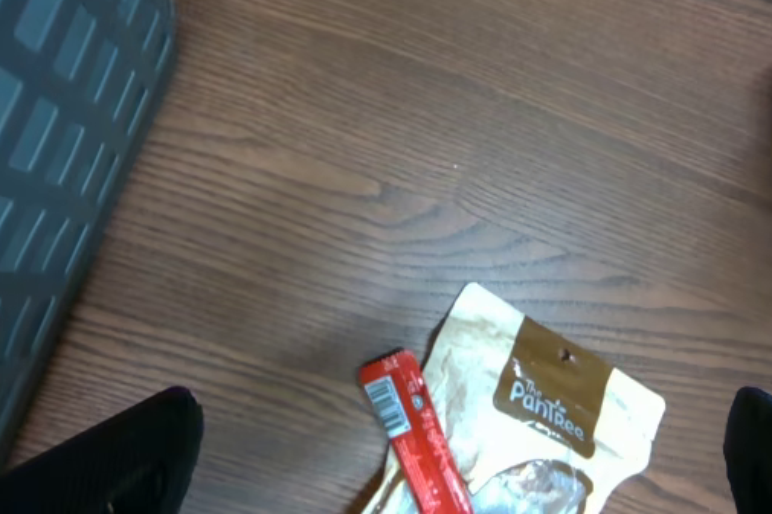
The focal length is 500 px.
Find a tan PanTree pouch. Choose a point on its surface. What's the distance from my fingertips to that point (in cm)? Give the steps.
Where the fingertips would meet: at (450, 416), depth ≈ 9.5 cm
Tan PanTree pouch: at (550, 420), depth ≈ 29.2 cm
Forward = object depth - fingertip depth = 29.2 - 9.5 = 19.7 cm
Right of the fingertips ≈ 5.7 cm
Down from the fingertips ≈ 7.2 cm
Straight-line distance = sqrt(forward^2 + right^2 + down^2) = sqrt(19.7^2 + 5.7^2 + 7.2^2) = 21.7 cm
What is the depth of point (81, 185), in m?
0.213
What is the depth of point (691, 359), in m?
0.343
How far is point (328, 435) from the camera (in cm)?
28.8
